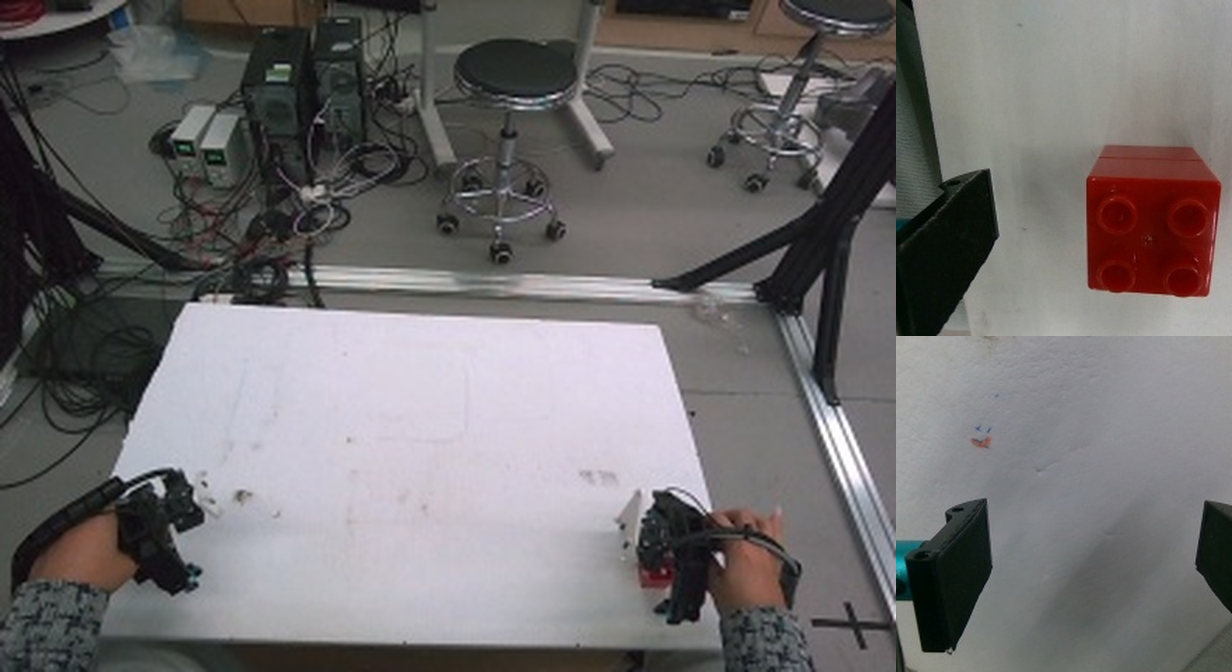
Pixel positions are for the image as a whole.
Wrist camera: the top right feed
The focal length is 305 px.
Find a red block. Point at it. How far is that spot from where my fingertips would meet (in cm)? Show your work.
Where the fingertips would meet: pixel (1129, 191), depth ≈ 11.2 cm
Red block: pixel (1153, 221), depth ≈ 7.1 cm
Forward = object depth − fingertip depth = 7.1 − 11.2 = -4.1 cm
Right of the fingertips ≈ 0.2 cm
Down from the fingertips ≈ 0.4 cm
Straight-line distance = √(forward² + right² + down²) = √((-4.1)² + 0.2² + 0.4²) = 4.1 cm
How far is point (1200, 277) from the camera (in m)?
0.070
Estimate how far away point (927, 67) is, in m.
0.105
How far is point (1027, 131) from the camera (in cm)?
10.8
